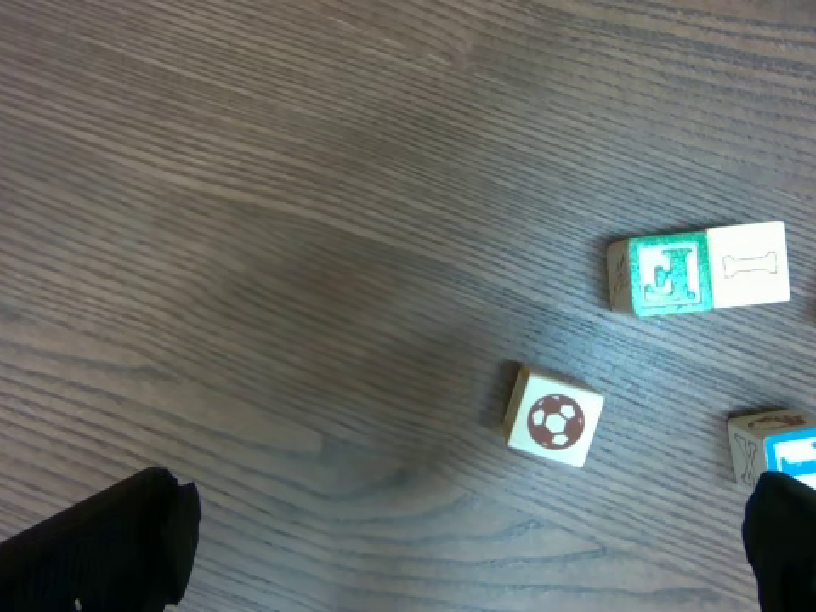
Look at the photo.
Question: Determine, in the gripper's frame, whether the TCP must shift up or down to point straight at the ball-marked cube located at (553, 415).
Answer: It's down.

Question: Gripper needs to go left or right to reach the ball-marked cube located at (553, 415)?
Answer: I'm going with right.

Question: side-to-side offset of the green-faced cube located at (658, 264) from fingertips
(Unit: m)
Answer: Best guess: 0.080 metres right.

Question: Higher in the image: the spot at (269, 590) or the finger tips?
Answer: In the image, the finger tips appear higher than the spot at (269, 590).

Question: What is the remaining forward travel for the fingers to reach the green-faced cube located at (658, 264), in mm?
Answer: It's 124 millimetres.

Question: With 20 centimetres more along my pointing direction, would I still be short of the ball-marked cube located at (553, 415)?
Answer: no

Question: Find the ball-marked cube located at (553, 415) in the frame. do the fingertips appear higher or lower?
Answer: In the frame, the fingertips appear lower than the ball-marked cube located at (553, 415).

